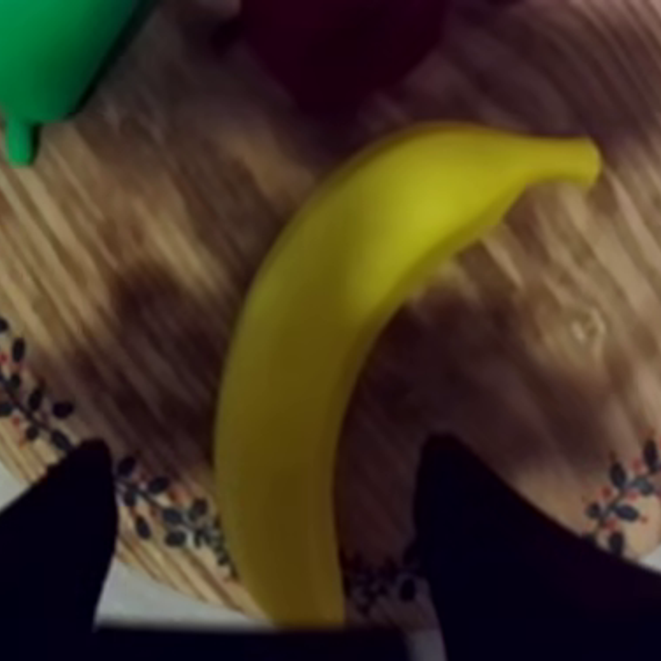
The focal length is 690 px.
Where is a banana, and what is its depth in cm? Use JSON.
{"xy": [357, 280], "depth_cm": 15.0}
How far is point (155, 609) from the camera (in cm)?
20.9
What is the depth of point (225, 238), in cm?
18.5
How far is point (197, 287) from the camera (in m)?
0.188
